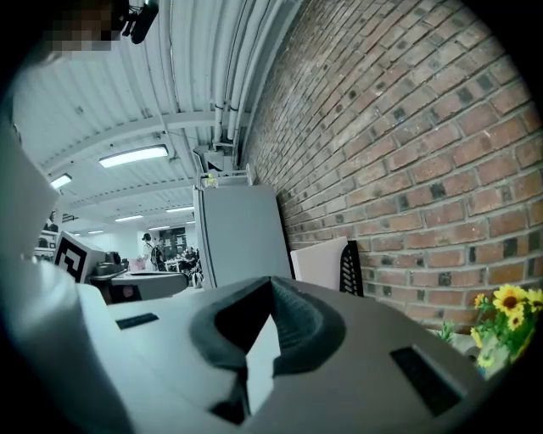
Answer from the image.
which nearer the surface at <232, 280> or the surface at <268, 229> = the surface at <232, 280>
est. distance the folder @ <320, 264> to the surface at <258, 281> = 37.2 cm
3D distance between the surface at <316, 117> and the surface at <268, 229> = 69.1 cm
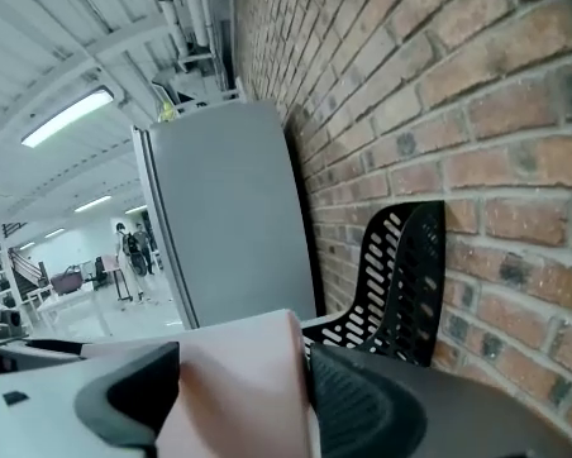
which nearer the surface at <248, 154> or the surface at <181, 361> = the surface at <181, 361>
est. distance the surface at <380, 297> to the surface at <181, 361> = 35.6 cm
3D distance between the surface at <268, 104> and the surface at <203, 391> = 80.8 cm
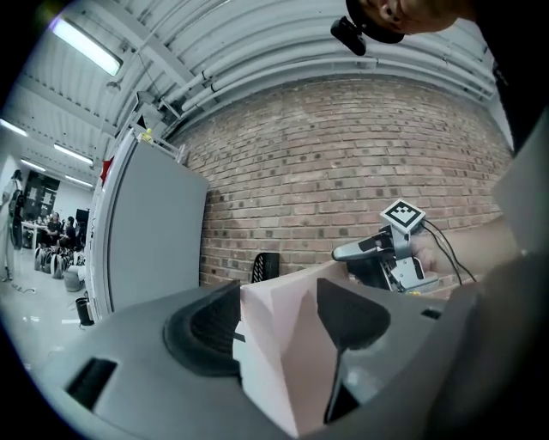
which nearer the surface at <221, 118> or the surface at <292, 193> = the surface at <292, 193>
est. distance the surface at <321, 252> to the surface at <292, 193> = 32.2 cm
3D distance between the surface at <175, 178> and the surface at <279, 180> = 56.3 cm
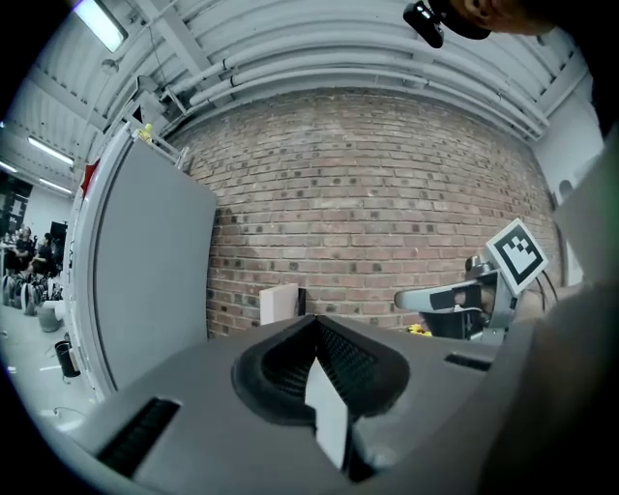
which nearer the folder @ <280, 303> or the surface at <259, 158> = the folder @ <280, 303>
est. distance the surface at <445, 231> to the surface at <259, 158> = 108.0 cm
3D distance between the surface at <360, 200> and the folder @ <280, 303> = 54.7 cm
